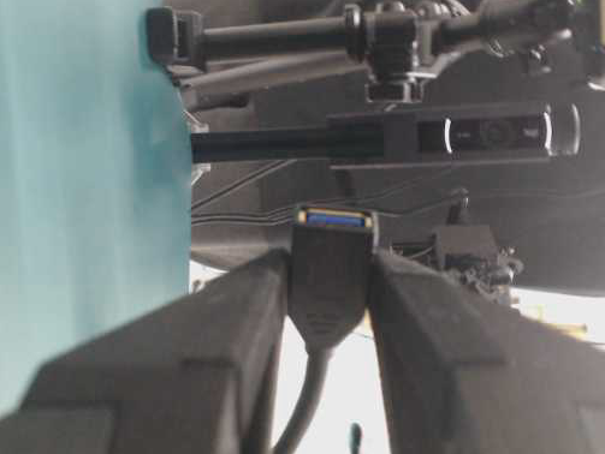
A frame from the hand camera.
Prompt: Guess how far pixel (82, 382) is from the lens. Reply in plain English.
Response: The depth is 78 mm.

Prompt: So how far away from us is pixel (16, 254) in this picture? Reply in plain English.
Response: It's roughly 365 mm from the lens.

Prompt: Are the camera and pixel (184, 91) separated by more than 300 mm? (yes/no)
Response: yes

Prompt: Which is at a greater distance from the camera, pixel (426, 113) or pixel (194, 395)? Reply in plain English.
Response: The farther one is pixel (426, 113).

